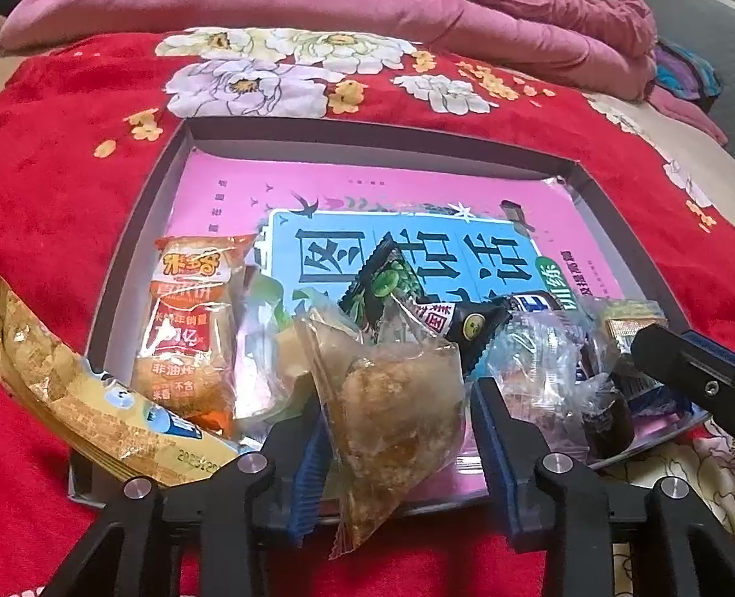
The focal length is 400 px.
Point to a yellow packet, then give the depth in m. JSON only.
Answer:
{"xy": [89, 411], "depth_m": 0.089}

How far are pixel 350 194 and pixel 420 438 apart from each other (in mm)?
173

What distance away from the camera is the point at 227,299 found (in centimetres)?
15.3

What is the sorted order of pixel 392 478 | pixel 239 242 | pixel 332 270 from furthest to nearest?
1. pixel 332 270
2. pixel 239 242
3. pixel 392 478

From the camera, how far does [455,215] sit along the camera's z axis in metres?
0.247

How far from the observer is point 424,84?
332 millimetres

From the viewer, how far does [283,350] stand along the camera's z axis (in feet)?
0.464

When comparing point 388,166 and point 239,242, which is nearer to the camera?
point 239,242

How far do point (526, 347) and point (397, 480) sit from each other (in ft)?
0.249

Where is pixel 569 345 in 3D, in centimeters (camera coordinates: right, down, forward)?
(8.2, 2.0, 14.6)

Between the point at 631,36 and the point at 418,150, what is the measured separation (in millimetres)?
856

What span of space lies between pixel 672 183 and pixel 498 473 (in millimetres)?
488

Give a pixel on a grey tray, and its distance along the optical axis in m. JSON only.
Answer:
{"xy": [353, 137], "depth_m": 0.256}

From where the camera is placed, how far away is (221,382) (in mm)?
131

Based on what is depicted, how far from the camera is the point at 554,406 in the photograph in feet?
0.452

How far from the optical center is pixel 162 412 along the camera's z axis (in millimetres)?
107

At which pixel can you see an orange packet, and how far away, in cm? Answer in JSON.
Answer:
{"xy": [192, 321], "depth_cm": 14.2}

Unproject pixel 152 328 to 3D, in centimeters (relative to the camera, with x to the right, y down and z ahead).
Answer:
(-8.2, 1.2, 13.5)

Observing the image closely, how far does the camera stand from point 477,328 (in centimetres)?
15.3

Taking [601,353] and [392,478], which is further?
[601,353]
